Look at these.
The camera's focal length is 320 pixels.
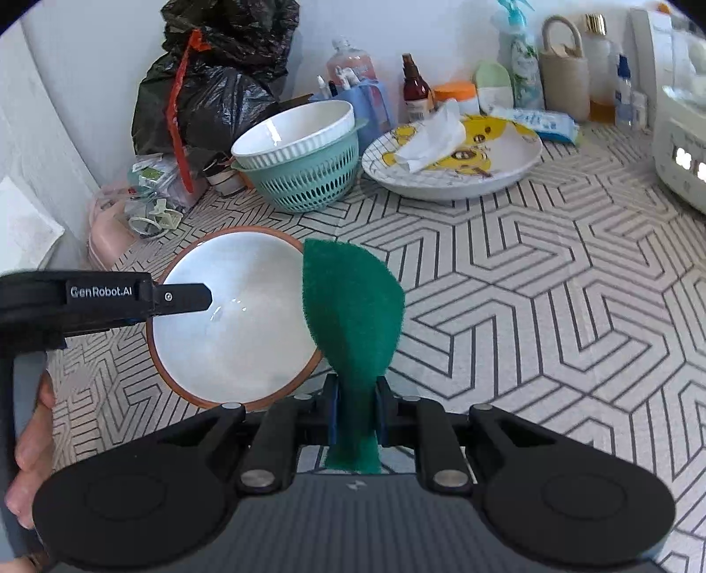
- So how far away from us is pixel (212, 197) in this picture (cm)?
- 53.9 cm
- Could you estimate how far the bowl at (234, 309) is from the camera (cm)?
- 19.6 cm
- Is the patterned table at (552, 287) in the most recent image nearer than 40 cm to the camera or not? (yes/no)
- yes
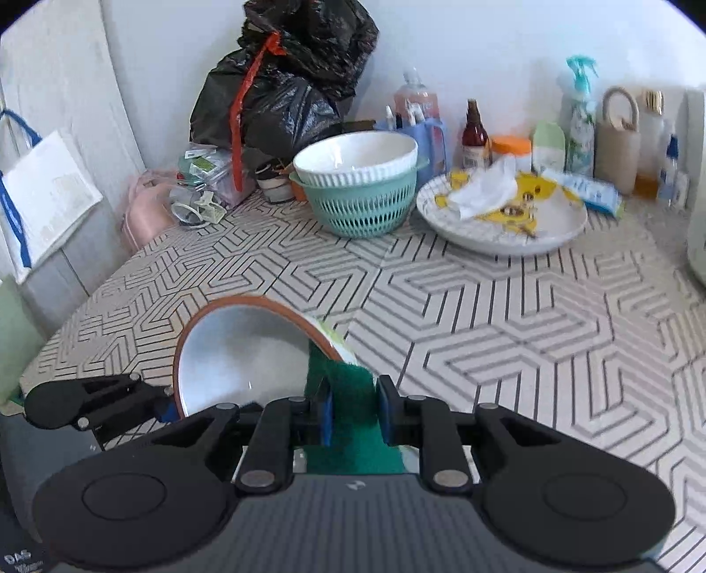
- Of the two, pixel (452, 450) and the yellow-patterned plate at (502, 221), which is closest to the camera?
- pixel (452, 450)
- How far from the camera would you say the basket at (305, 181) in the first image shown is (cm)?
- 31.4 cm
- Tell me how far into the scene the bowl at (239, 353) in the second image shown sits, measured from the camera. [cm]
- 18.6 cm
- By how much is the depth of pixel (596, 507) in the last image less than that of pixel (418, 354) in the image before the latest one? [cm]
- 16.9 cm
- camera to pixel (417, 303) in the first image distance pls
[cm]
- 23.5 cm
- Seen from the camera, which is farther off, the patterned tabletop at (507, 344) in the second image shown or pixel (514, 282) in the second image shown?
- pixel (514, 282) in the second image shown
